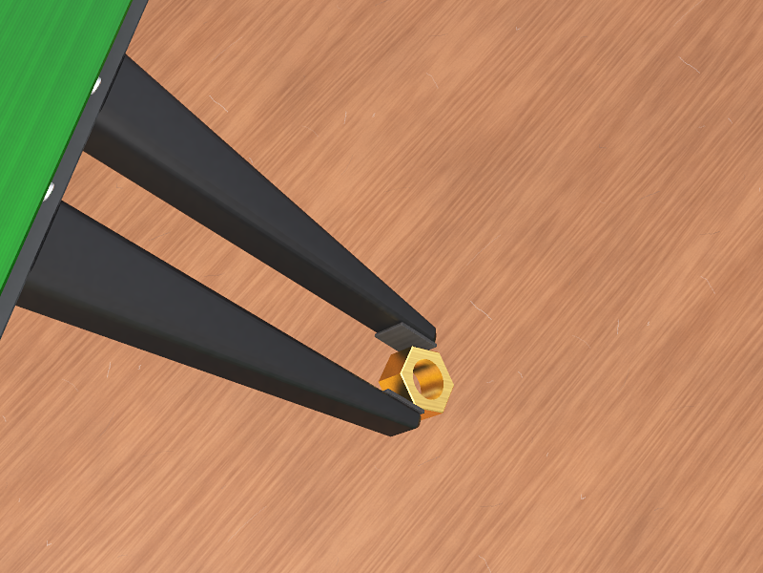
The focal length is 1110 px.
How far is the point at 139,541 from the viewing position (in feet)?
1.634

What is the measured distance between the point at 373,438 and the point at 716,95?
0.247 meters

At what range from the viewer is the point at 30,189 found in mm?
249

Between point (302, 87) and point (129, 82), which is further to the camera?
point (302, 87)

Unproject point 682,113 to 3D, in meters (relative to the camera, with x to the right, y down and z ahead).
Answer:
(0.152, -0.087, 0.559)

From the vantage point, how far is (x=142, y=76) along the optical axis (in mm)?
291

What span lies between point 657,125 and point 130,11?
33.3 cm

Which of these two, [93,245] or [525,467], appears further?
[525,467]

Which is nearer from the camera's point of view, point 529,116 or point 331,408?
point 331,408

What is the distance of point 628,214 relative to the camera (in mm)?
543

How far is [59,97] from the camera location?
0.262 metres

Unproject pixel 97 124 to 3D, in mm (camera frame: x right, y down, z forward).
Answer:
(-72, -41, 281)

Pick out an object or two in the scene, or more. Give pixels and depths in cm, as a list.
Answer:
- nut [427, 377]: 34.2 cm

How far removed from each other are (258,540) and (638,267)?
0.723ft

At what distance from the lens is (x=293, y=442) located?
1.676ft

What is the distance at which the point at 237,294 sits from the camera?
0.533m

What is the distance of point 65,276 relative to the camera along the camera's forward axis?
0.258 metres

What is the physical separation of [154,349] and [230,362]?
20 mm
